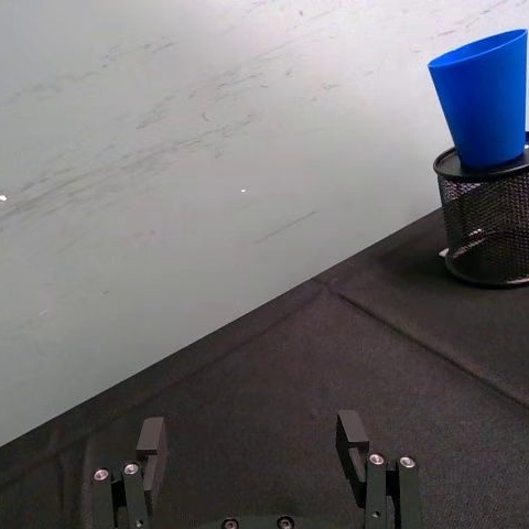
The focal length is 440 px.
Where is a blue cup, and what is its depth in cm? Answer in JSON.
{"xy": [478, 77], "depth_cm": 29.3}
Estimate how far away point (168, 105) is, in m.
0.635
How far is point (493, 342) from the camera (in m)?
0.297
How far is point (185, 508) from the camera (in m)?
0.274
